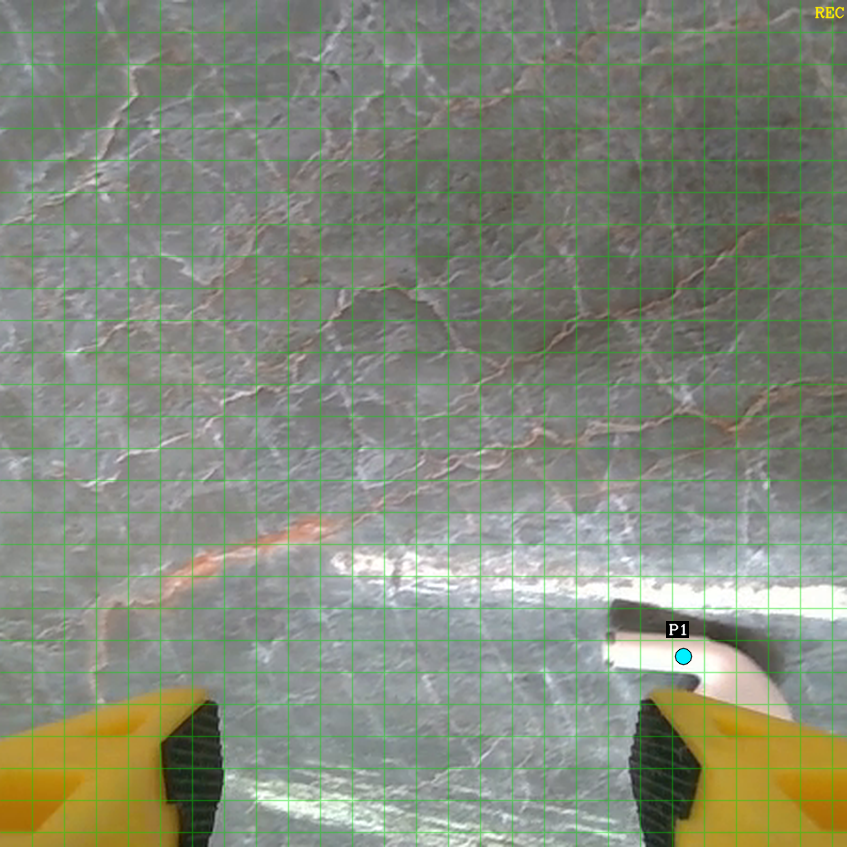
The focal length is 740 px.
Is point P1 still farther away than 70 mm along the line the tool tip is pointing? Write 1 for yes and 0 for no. 0
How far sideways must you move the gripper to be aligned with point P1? right 47 mm
